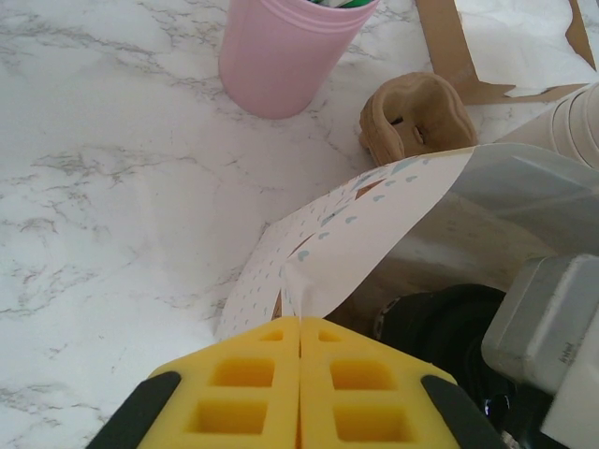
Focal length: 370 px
Find the distance between the spot at x=194, y=328 and the camera. Reply in plain English. -> It's about 31.9 cm away.
Nearer to camera: the spot at x=34, y=364, or the spot at x=404, y=85? Reply in plain English. -> Pretty sure it's the spot at x=34, y=364.
farther from camera: the spot at x=577, y=51 than the spot at x=115, y=135? -> Yes
Estimate the camera's range to the spot at x=94, y=73. Reply in plain English. -> I'd estimate 32.9 cm.
What's the distance from my viewpoint to the spot at x=127, y=357? Reply in plain English. -> Close to 29.9 cm.
What's the spatial distance between the spot at x=94, y=73 and the spot at x=194, y=328? Reply in plain English. -> About 24.8 cm apart.
